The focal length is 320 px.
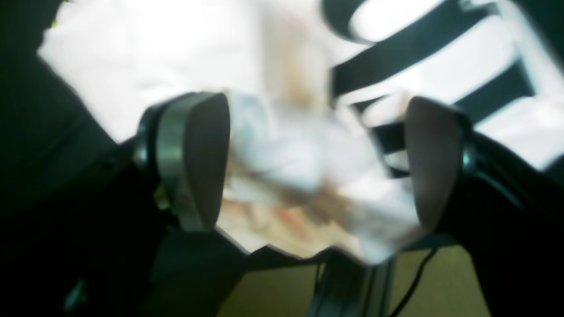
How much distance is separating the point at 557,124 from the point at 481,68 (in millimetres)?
48

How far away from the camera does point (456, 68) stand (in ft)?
0.478

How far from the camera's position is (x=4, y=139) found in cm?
34.7

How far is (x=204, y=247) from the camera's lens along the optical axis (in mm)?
315

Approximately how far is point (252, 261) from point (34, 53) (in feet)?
0.793

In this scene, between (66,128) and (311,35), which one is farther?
(66,128)

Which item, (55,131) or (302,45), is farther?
(55,131)

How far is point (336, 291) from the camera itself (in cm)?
32.6

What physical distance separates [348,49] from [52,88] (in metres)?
0.251

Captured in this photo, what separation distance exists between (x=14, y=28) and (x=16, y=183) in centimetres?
20.1

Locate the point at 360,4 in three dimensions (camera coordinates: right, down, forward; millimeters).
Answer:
(38, -74, 147)

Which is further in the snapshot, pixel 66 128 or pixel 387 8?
pixel 66 128

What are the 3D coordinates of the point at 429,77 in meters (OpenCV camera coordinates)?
(0.069, -0.038, 0.143)

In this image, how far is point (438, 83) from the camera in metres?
0.142

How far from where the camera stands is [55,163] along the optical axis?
0.334 m

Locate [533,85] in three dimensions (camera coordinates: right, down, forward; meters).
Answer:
(0.119, -0.035, 0.139)

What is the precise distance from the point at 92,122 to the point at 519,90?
0.302m

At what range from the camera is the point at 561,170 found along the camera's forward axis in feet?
0.502

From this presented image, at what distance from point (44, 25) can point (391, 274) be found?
0.390 metres

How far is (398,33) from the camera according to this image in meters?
0.147

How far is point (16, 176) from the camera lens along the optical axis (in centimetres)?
38.0
